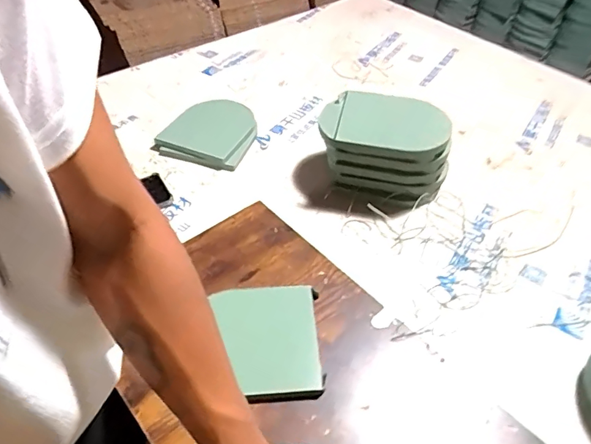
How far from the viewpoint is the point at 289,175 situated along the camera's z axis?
0.789m

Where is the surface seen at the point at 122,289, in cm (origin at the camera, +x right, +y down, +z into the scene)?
(-12.9, 5.0, 34.0)

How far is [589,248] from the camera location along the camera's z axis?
26.27 inches

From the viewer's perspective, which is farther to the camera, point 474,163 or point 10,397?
point 474,163

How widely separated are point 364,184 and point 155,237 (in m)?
0.459

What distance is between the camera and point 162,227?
0.344 meters

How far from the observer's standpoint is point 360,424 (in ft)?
1.651

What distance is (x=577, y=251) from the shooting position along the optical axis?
2.184 ft

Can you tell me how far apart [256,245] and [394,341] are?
25.0 centimetres

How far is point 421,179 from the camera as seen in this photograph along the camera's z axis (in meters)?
0.697

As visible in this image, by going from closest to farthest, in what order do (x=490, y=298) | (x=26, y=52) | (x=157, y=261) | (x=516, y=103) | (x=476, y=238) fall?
1. (x=26, y=52)
2. (x=157, y=261)
3. (x=490, y=298)
4. (x=476, y=238)
5. (x=516, y=103)

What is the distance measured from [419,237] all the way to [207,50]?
741 mm

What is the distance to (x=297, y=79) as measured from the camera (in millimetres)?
1029

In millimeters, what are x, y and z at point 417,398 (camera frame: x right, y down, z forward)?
(143, 206, 522)

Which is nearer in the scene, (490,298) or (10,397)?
(10,397)

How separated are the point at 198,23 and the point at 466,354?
4.387 feet

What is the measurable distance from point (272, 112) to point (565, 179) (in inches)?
22.12

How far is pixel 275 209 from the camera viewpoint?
74.3 centimetres

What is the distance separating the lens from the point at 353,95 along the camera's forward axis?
0.751 meters

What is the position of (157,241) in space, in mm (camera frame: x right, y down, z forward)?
(-103, 15, 338)

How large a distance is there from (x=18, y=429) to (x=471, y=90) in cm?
97.8

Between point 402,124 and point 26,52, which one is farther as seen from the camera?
point 402,124

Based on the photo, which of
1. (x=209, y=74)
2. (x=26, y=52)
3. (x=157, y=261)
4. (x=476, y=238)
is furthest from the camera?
(x=209, y=74)
